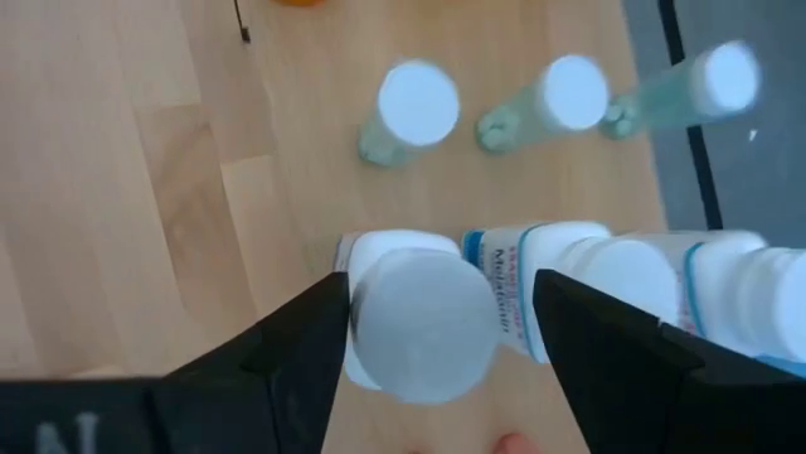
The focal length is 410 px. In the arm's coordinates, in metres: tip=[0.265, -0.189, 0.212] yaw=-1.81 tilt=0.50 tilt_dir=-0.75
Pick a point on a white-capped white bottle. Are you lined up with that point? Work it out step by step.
White-capped white bottle: pixel (422, 320)
Spot straight below the gripper: (442, 296)
Gap right in the picture ~ -0.010 m
Gap up in the picture ~ -0.004 m
Picture right, in the arm's axes = (cos(yaw), sin(yaw)) = (cos(-1.81), sin(-1.81)) = (-0.237, -0.972)
Picture up, in the arm's axes = (-sin(yaw), cos(yaw)) = (0.972, -0.237)
Move = gap right * picture right + gap up * picture up = -0.010 * (-0.237, -0.972) + (-0.004) * (0.972, -0.237) = (-0.002, 0.011) m
New position = tip + move = (0.265, -0.189) + (-0.002, 0.011) = (0.263, -0.178) m
Distance to move = sqrt((-0.002)**2 + 0.011**2) = 0.011 m
Lined up (within 0.02 m)? 0.011 < 0.02, so yes
